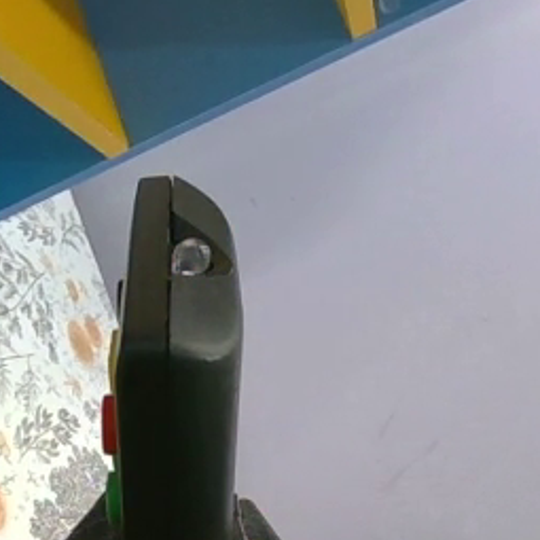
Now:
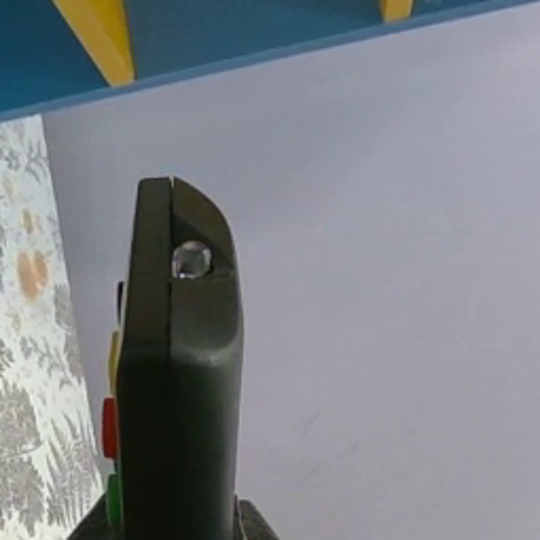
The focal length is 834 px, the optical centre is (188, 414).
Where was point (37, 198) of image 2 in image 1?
[77, 265]
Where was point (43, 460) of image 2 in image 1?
hidden
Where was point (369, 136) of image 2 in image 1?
[387, 136]
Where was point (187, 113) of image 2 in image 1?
[206, 153]
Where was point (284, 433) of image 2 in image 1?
[361, 442]
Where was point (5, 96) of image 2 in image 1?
[16, 188]
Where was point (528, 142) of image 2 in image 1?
out of view
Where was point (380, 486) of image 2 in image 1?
[468, 477]
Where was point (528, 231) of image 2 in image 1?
out of view
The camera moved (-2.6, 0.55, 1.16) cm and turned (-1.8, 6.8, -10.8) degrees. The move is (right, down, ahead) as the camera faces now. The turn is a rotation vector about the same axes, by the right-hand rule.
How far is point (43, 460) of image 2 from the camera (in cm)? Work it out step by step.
Match in image 1: hidden, so can't triangulate
Estimated depth ~ 61.5 cm
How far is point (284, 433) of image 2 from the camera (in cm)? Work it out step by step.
Match in image 1: (361, 442)
Lens distortion: small
Without the rotation = (361, 442) rotated by (1.8, -6.8, 10.8) degrees = (255, 438)
Parallax in x = 255 - 284 = -29 px
Pixels from centre = 255 - 188 = 67 px
Depth = (focal length * move right - pixels from centre * move ahead) / parallax = (834 * (-2.6) - 67 * 1.16) / (-29) = (-2168.4 - 77.72) / (-29) = -2246.12 / (-29) = 77.5 cm
